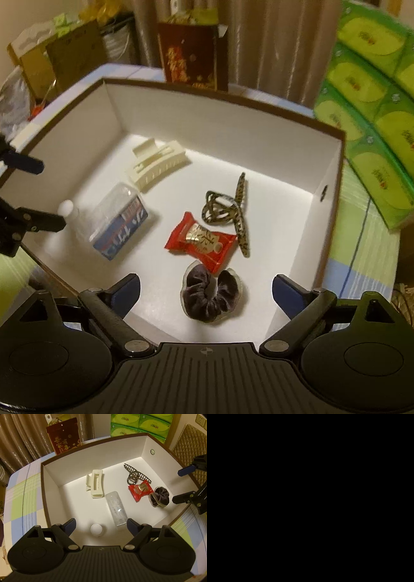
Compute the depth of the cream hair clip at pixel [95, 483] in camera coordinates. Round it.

approx. 0.25 metres

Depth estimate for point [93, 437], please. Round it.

approx. 1.09 metres

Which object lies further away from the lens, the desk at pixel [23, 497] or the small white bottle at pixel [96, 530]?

the desk

